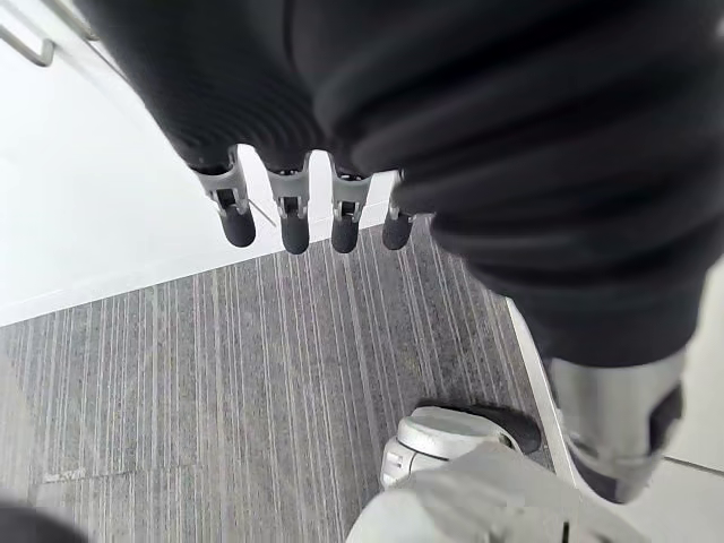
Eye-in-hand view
- Which one is more distant from the lens: point <335, 431> or point <683, 399>?
= point <335, 431>
- How much farther from the camera is point <249, 427> than point <166, 157>? Give it in millimetres. No need to be exact. Leave out the unit.
= 120
- Measure point <637, 391> to point <683, 399>, straight line. Give it in millimetres. No need to be exact. Leave out the unit.
= 82
- Of point <192, 463> and point <358, 113>, which lies nearer to the camera?
= point <358, 113>
- What is the distance between the camera and point <637, 391>? Give it in millimetres. No need to be exact. Leave out the unit.
= 96
